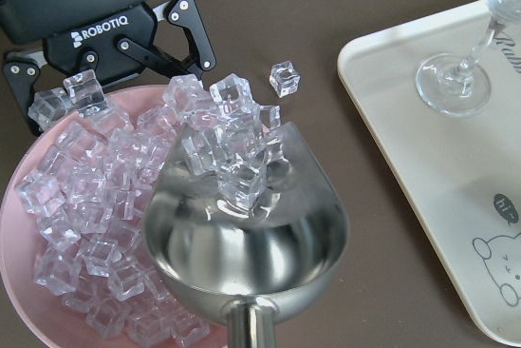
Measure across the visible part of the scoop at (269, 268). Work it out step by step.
True span ≈ 6.3 cm
Edge pixels: (188, 307), (347, 232)
Span in the image = sqrt((347 - 188)^2 + (307 - 232)^2) = 176 px
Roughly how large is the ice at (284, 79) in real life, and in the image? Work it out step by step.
True span ≈ 3.2 cm
Edge pixels: (275, 64), (293, 92)
Span in the image = sqrt((293 - 275)^2 + (92 - 64)^2) = 33 px
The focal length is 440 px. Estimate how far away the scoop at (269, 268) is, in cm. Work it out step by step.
Depth = focal length * true span / span in the image = 440 * 6.3 / 176 = 15.8 cm
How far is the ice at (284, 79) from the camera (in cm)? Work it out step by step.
Depth = focal length * true span / span in the image = 440 * 3.2 / 33 = 42.7 cm
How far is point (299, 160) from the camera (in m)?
0.180
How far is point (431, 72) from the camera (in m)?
0.423
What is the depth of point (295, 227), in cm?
15.6
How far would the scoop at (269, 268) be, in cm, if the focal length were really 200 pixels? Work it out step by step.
Depth = focal length * true span / span in the image = 200 * 6.3 / 176 = 7.2 cm
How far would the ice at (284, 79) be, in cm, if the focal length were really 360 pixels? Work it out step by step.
Depth = focal length * true span / span in the image = 360 * 3.2 / 33 = 34.9 cm
